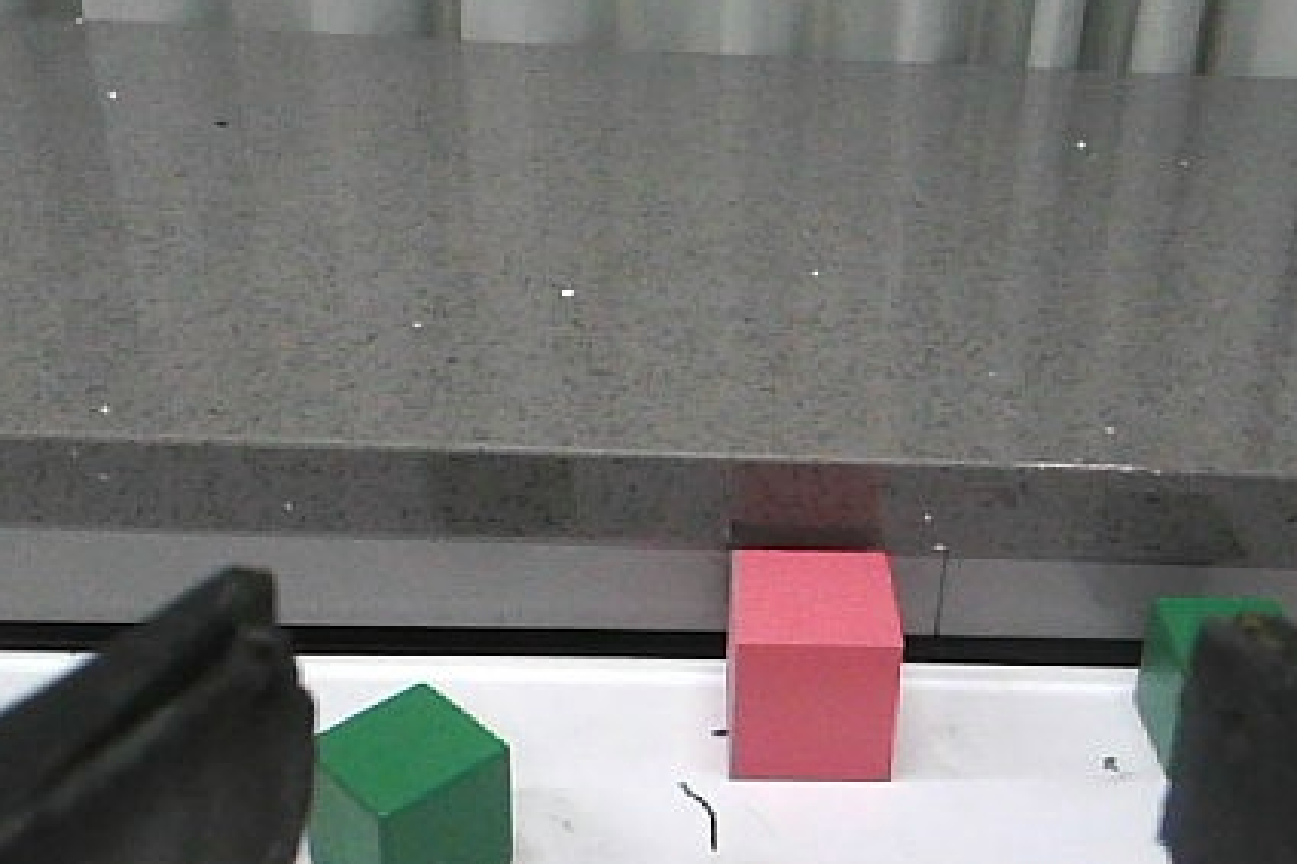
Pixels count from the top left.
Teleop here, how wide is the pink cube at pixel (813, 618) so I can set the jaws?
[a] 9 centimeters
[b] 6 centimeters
[b] 6 centimeters
